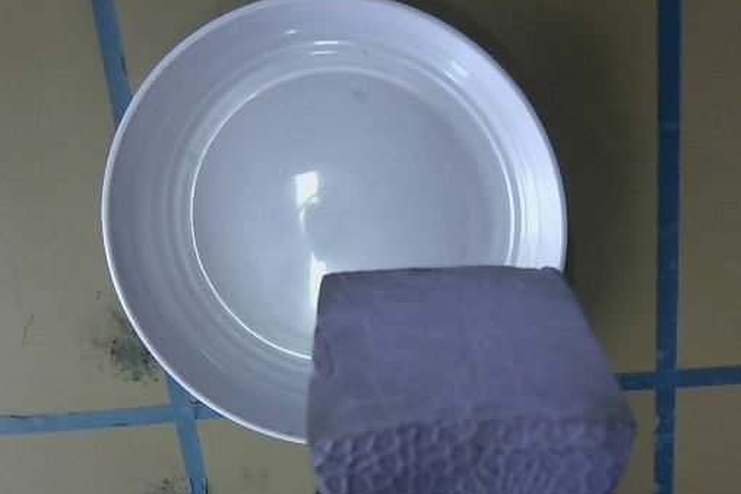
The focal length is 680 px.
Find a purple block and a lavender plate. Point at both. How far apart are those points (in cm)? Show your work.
Purple block: at (468, 407), depth ≈ 11.8 cm
Lavender plate: at (263, 184), depth ≈ 30.6 cm
Gap across the image ≈ 9.2 cm
Depth gap = 30.6 - 11.8 = 18.8 cm
Distance = sqrt(gap across the image^2 + depth gap^2) = sqrt(9.2^2 + 18.8^2) = 20.9 cm
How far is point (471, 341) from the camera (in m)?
0.134
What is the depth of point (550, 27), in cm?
28.8
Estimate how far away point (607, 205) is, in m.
0.307
